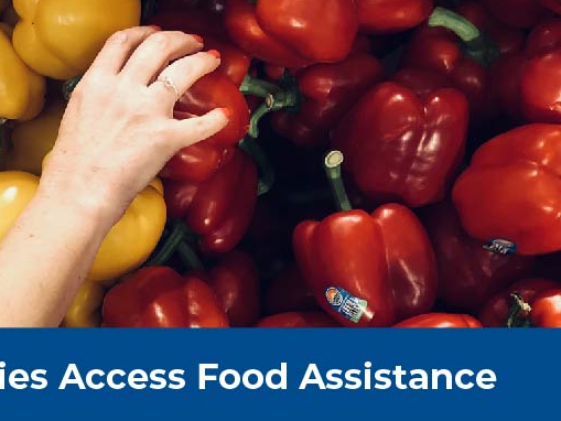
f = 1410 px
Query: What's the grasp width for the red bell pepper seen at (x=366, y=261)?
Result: 9.3 cm.
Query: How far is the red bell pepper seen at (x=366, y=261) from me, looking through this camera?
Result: 100.1 cm.
